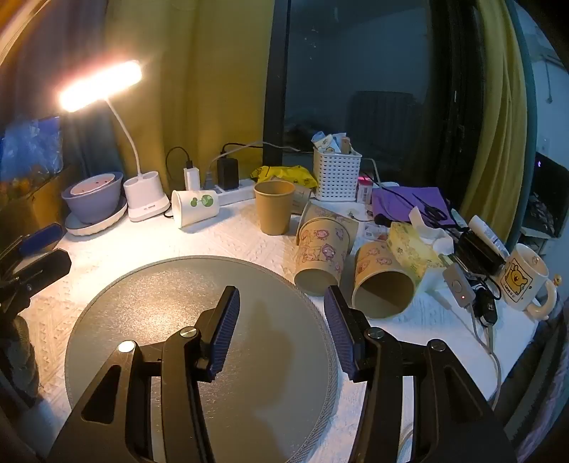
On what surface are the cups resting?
A white tabletop.
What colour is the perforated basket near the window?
The perforated basket is white.
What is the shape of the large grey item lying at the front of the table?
The large grey item is round.
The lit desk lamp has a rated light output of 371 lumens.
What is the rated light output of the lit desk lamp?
The rated light output of the desk lamp is 371 lumens.
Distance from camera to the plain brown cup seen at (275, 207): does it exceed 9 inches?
Yep.
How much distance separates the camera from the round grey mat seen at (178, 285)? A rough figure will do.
10 inches.
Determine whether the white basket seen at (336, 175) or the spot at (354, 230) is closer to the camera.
The spot at (354, 230).
